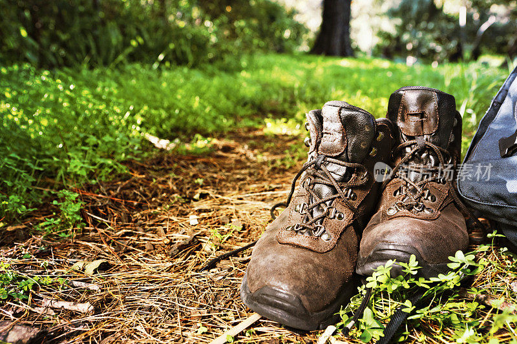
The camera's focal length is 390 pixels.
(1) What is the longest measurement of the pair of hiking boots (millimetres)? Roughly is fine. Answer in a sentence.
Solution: The object referred to as the pair of hiking boots is roughly 347mm long.
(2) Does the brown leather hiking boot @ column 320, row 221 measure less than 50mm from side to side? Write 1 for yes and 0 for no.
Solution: 0
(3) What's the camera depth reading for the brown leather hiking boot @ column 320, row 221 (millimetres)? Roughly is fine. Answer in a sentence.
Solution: In camera coordinates, the brown leather hiking boot @ column 320, row 221 has a depth of 461mm.
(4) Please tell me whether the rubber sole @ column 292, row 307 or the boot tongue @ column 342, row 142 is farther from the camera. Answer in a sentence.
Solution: As for the rubber sole @ column 292, row 307 and the boot tongue @ column 342, row 142, the farther away is the boot tongue.
